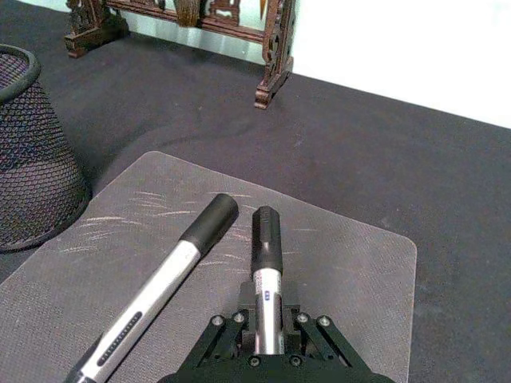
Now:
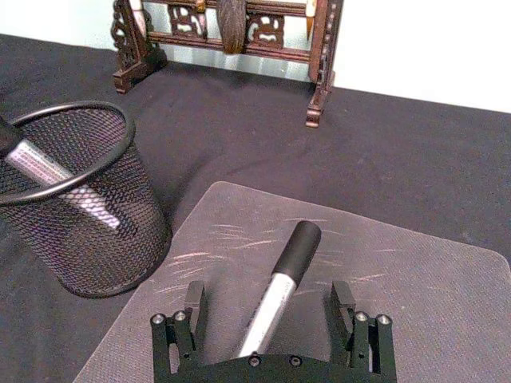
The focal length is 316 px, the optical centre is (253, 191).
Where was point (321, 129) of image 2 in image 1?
[268, 111]
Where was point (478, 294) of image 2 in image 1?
[381, 277]
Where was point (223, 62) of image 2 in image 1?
[185, 38]
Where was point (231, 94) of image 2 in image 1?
[186, 69]
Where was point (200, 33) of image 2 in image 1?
[156, 3]
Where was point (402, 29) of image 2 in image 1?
[357, 19]
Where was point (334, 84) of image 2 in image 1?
[291, 70]
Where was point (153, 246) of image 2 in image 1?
[62, 204]
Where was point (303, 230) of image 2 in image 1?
[218, 203]
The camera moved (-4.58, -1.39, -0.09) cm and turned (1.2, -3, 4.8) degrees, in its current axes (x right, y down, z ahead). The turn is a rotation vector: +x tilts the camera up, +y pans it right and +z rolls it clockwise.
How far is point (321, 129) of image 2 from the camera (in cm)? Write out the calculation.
Same point in image 1: (268, 111)
Lens distortion: small
Corrected for the turn = (268, 111) rotated by (-1.2, 3, -4.8) degrees = (278, 116)
Shift in x = 278 − 321 = -43 px
Pixels from centre = 278 − 253 = 25 px
Depth = (focal length × move right − pixels from centre × move ahead) / shift = (316 × (-4.58) − 25 × (-0.09)) / (-43) = (-1447.28 − (-2.25)) / (-43) = -1445.03 / (-43) = 33.6 cm
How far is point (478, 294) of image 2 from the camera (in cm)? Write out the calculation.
Same point in image 1: (381, 277)
Lens distortion: small
Corrected for the turn = (381, 277) rotated by (-1.2, 3, -4.8) degrees = (409, 274)
Shift in x = 409 − 478 = -69 px
Pixels from centre = 409 − 253 = 156 px
Depth = (focal length × move right − pixels from centre × move ahead) / shift = (316 × (-4.58) − 156 × (-0.09)) / (-69) = (-1447.28 − (-14.04)) / (-69) = -1433.24 / (-69) = 20.8 cm
